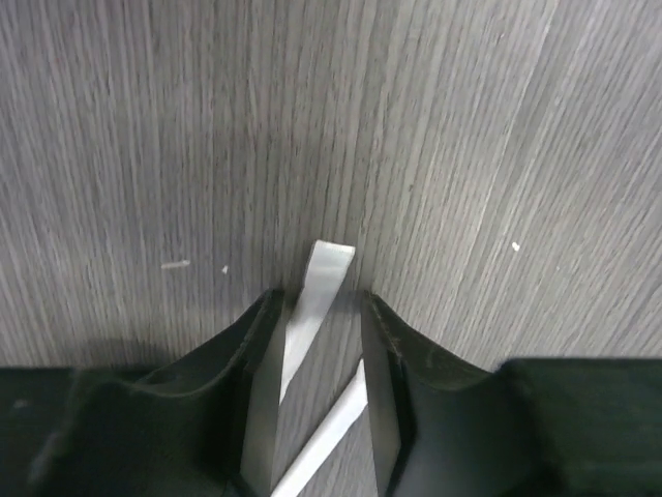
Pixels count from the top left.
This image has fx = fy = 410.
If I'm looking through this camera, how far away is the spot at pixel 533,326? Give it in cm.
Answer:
15.6
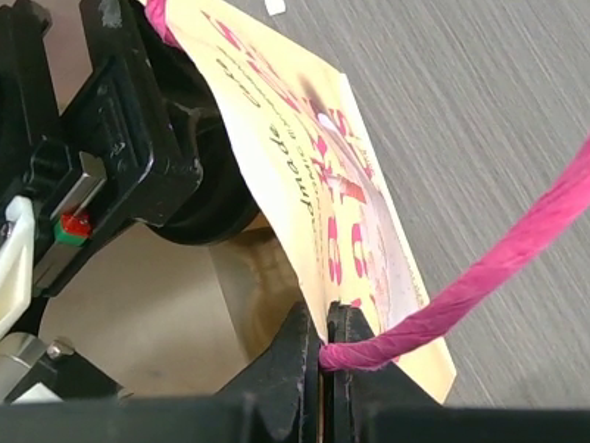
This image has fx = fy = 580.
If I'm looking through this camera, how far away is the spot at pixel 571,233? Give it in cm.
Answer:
47.3
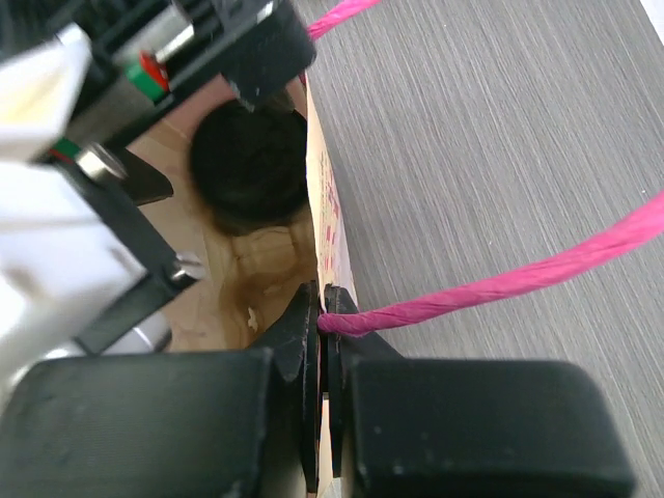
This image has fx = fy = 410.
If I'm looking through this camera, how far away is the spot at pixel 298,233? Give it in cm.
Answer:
34.0
